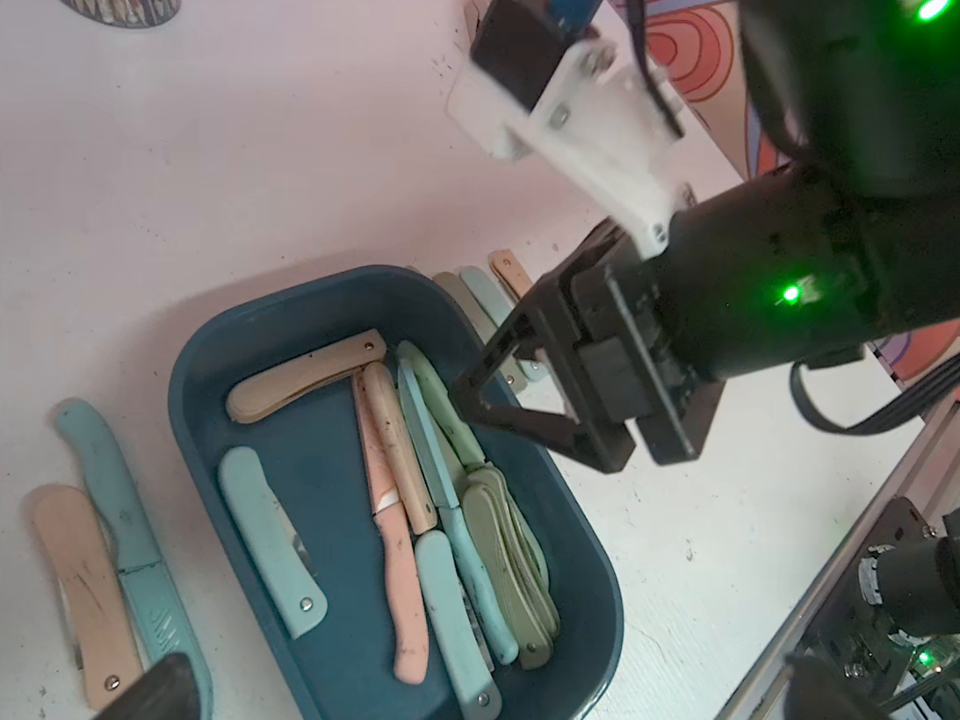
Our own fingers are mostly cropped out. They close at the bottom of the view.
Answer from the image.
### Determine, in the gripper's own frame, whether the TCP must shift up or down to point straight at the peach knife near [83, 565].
down

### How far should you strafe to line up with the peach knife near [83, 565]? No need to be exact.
7 inches to the left

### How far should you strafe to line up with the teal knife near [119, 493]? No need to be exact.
7 inches to the left

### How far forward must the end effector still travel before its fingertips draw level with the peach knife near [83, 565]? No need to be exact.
roughly 5 inches

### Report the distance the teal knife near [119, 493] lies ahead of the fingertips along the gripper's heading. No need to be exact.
roughly 6 inches

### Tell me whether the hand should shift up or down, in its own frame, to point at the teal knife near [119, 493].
down

